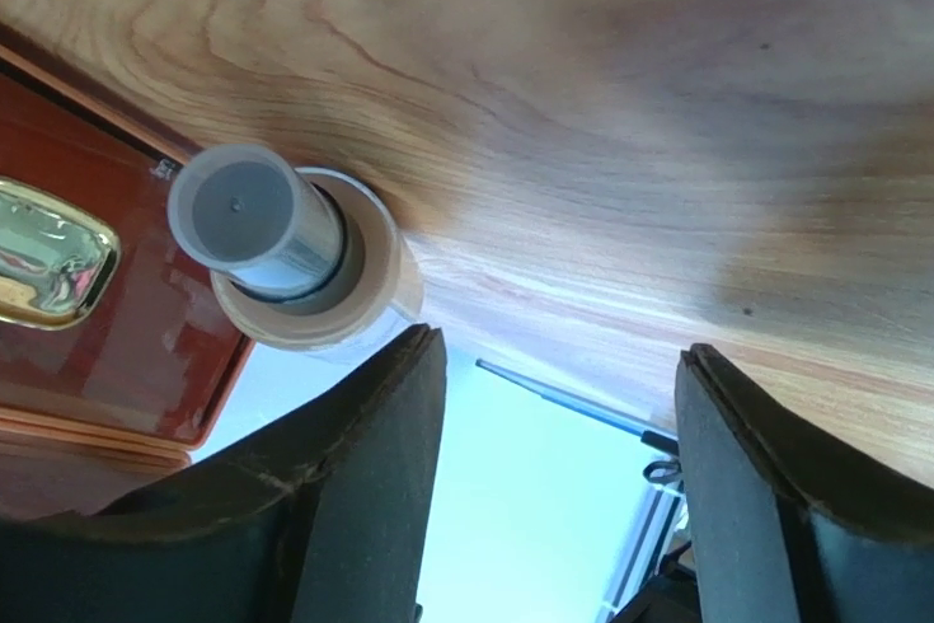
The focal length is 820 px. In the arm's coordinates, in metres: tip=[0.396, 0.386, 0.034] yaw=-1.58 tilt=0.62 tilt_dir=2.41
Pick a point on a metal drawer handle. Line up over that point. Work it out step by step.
Metal drawer handle: pixel (15, 257)
Spot straight below the gripper: (593, 271)
Gap right in the image ≈ -0.109 m
Gap up in the image ≈ -0.011 m
Image right, in the arm's axes = (cos(yaw), sin(yaw)) = (cos(-1.58), sin(-1.58)) = (-0.009, -1.000)
Image up, in the arm's axes = (-sin(yaw), cos(yaw)) = (1.000, -0.009)
Move = gap right · image right + gap up · image up = -0.109 · (-0.009, -1.000) + (-0.011) · (1.000, -0.009) = (-0.010, 0.109) m
New position = tip + move = (0.396, 0.386) + (-0.010, 0.109) = (0.386, 0.495) m
Distance to move = √((-0.010)² + 0.109²) = 0.109 m
Lined up already (within 0.02 m)? 0.109 ≥ 0.02, so no
